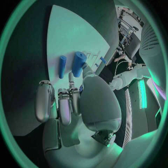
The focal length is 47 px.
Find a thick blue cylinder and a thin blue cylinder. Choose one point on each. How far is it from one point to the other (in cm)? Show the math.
Thick blue cylinder: pixel (78, 63), depth ≈ 12.0 cm
Thin blue cylinder: pixel (62, 66), depth ≈ 10.1 cm
Offset across the image ≈ 3.7 cm
Depth offset = 12.0 - 10.1 = 1.9 cm
Straight-line distance = √(offset across the image² + depth offset²) = √(3.7² + 1.9²) = 4.2 cm
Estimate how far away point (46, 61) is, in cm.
7.7
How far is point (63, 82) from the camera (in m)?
0.164
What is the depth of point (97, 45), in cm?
16.8
